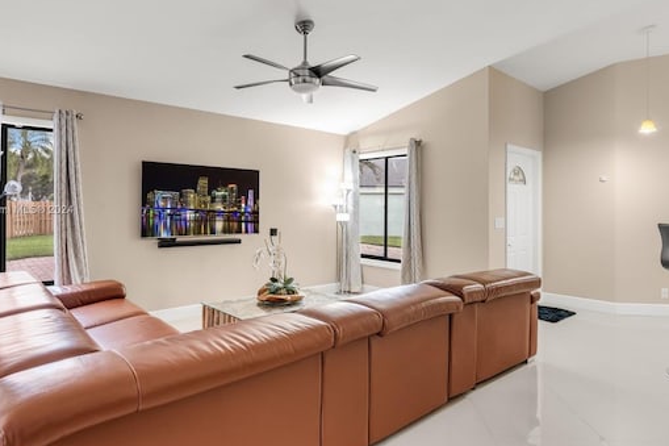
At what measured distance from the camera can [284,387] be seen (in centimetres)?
184

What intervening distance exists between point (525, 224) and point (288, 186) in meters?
3.46

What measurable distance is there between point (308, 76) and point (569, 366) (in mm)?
3279

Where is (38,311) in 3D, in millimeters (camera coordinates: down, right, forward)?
(458, -1542, 2112)

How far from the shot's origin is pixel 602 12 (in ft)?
12.9

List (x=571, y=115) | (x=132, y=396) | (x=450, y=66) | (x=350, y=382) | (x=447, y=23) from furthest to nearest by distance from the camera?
(x=571, y=115) > (x=450, y=66) > (x=447, y=23) > (x=350, y=382) > (x=132, y=396)

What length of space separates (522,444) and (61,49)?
176 inches

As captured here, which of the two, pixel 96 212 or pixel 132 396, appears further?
pixel 96 212

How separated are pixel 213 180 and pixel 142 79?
4.83ft

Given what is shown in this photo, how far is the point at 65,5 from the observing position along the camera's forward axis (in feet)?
9.26

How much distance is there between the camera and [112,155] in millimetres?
4447

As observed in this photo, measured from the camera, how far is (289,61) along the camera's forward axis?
4.09 m

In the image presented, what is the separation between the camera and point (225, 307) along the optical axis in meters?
3.63

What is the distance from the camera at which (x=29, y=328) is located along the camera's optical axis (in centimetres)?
181

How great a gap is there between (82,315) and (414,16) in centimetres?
375

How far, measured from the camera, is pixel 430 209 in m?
5.62

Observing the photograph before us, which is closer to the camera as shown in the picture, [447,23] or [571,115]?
[447,23]

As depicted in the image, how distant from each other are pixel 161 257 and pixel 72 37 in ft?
8.25

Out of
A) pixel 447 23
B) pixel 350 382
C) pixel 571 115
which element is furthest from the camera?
pixel 571 115

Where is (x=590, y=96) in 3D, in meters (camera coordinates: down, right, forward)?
(-1.71, 3.47, 5.56)

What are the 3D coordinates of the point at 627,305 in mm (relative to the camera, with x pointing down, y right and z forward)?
(1058, 3759, 5363)

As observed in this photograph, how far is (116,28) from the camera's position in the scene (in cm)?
318

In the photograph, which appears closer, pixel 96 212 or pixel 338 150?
pixel 96 212
